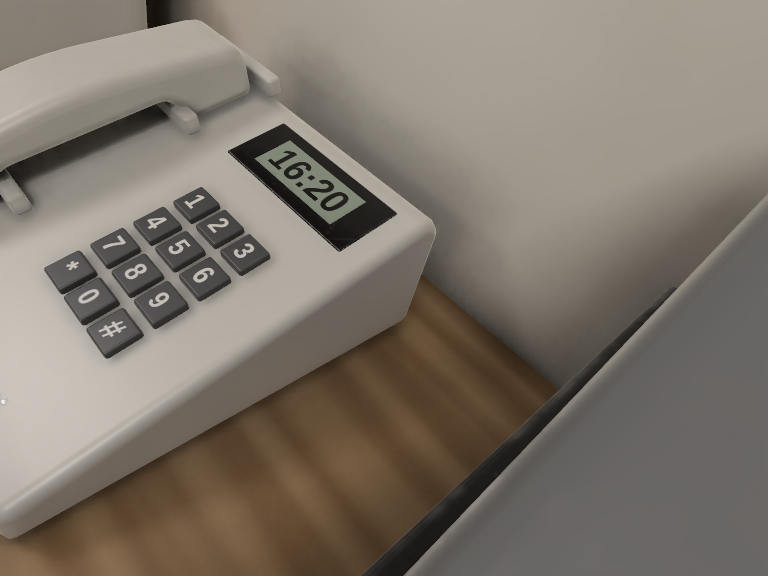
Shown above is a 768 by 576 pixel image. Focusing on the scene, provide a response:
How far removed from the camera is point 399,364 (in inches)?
11.10

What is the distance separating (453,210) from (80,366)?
7.84 inches

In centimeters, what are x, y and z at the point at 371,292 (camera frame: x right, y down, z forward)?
(-0.6, 0.2, 25.1)

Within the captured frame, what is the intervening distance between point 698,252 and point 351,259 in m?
0.144

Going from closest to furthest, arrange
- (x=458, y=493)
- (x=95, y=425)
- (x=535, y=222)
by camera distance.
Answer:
(x=458, y=493)
(x=95, y=425)
(x=535, y=222)

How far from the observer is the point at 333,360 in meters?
0.274

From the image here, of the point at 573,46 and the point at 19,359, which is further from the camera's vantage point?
the point at 573,46

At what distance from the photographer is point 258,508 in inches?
8.31

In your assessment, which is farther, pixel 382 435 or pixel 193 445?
pixel 382 435

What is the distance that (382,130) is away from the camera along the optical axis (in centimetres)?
32.4

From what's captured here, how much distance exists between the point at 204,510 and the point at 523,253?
19.1 cm

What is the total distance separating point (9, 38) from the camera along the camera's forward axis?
0.341 meters

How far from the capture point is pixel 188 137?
0.283m

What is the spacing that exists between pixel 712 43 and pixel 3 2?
0.383 metres

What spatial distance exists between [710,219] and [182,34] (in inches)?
10.47

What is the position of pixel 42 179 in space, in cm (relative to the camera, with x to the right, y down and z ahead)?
(-16.5, -5.3, 26.2)

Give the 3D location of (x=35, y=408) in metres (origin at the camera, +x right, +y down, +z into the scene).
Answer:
(-0.124, 0.043, 0.193)

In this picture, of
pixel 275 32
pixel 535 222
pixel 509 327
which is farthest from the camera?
pixel 275 32

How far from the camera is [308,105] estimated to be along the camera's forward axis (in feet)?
1.194

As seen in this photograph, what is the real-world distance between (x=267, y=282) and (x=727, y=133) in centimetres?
18.7

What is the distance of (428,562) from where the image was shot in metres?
0.032

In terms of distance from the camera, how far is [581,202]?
250 mm

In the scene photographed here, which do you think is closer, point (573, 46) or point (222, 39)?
point (573, 46)
